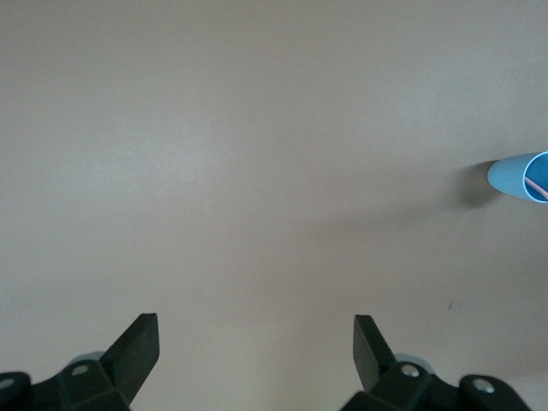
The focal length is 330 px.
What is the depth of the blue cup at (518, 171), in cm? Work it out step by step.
Real span ≈ 6.6 cm
Edge pixels: (518, 156), (518, 196)
Span in the image = 196 - 156 = 40 px
Distance = focal length × real span / span in the image = 330 × 6.6 / 40 = 54.5 cm
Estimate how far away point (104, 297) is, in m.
0.614
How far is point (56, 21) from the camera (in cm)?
55.1
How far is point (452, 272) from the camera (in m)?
0.612
